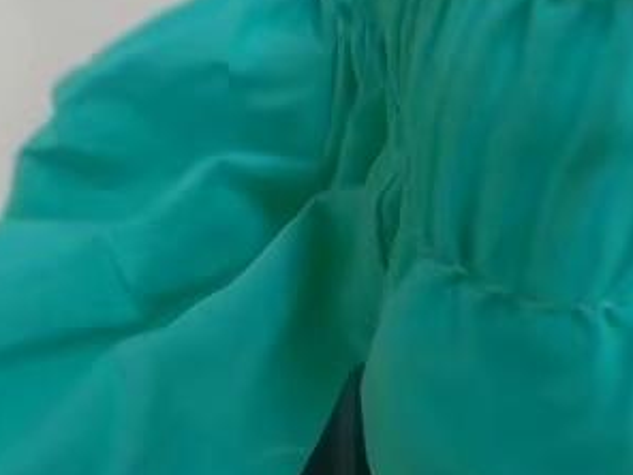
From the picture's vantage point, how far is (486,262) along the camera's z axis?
62mm

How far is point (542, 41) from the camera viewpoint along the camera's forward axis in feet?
0.20

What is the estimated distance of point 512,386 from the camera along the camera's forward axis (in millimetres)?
57

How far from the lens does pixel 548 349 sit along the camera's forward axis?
0.06 meters

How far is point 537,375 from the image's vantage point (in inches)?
2.22

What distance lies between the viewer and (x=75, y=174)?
0.17 m

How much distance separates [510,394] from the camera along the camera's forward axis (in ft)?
0.19

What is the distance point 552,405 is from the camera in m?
0.06

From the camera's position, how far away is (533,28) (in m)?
0.06
